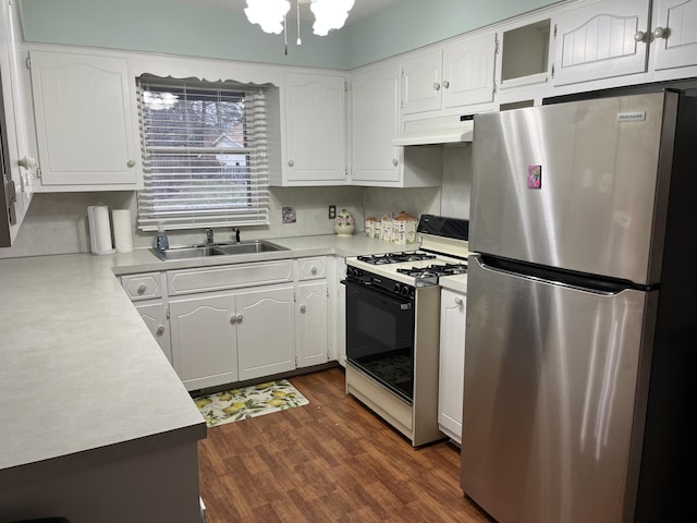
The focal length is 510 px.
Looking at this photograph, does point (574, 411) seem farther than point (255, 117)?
No

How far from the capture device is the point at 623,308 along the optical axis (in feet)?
5.13

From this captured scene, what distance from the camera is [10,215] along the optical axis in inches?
39.5

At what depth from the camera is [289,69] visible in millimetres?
3660

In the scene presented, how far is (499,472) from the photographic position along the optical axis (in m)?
2.09

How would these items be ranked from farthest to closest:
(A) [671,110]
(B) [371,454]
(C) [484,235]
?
(B) [371,454], (C) [484,235], (A) [671,110]

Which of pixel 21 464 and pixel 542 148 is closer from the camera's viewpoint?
pixel 21 464

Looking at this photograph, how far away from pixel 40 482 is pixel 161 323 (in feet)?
7.12

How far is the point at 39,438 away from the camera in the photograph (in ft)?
3.55

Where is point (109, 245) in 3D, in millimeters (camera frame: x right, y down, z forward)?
(-1553, -103, 3332)

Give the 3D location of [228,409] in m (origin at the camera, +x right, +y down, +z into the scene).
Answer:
(-0.76, 0.93, 3.24)

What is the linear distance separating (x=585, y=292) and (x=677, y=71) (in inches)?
34.1

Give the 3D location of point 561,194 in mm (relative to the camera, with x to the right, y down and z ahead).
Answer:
(712, -224, 1716)

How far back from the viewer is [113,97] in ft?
10.2

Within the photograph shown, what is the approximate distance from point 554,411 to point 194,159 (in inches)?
116

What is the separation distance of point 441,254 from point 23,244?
266cm

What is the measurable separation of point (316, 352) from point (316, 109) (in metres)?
1.78

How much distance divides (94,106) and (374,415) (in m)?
2.51

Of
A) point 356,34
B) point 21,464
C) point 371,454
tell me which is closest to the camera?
point 21,464

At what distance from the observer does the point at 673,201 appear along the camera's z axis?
4.95 feet

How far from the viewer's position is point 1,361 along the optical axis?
1.52 metres

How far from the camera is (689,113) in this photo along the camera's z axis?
1.49m

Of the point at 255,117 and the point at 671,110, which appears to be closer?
the point at 671,110
